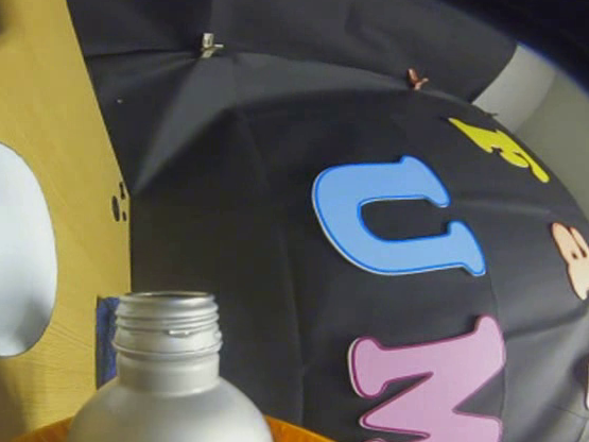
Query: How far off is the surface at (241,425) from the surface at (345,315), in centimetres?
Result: About 48.2 cm, straight-line.
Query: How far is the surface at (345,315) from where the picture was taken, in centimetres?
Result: It's roughly 53.3 cm from the lens.
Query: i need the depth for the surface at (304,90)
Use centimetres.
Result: It's roughly 66.3 cm from the lens.
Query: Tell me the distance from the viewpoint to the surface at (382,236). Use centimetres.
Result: 58.8 cm or so.
